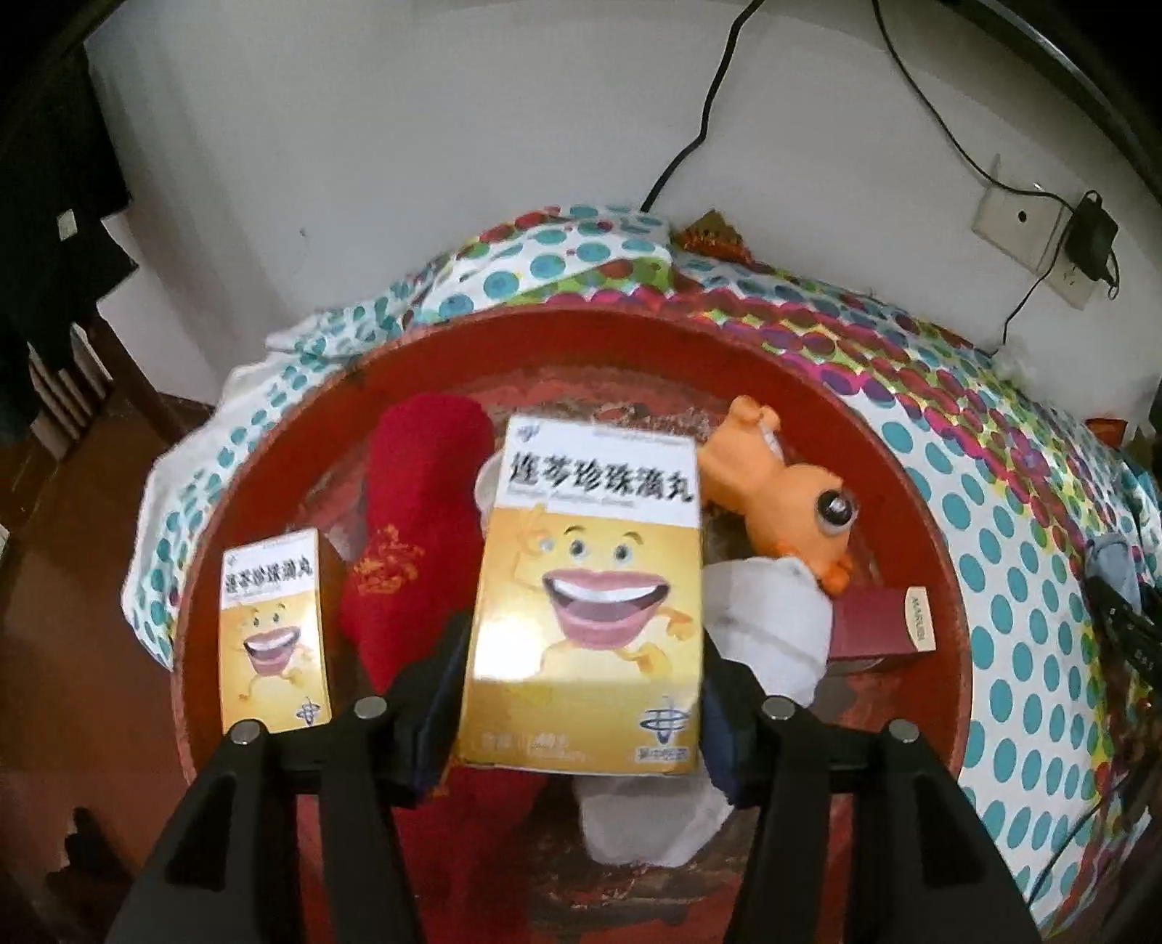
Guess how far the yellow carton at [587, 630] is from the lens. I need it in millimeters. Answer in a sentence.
Along the camera's viewing axis, the yellow carton at [587, 630] is 86 millimeters out.

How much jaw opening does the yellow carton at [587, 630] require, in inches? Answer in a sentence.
The real-world width of the yellow carton at [587, 630] is close to 2 inches.

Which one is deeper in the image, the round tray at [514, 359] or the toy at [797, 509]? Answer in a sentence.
Between the round tray at [514, 359] and the toy at [797, 509], the one that lies farther from the camera is the round tray.

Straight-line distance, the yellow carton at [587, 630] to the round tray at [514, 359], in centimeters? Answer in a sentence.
The estimated distance from the round tray at [514, 359] to the yellow carton at [587, 630] is 18 centimeters.

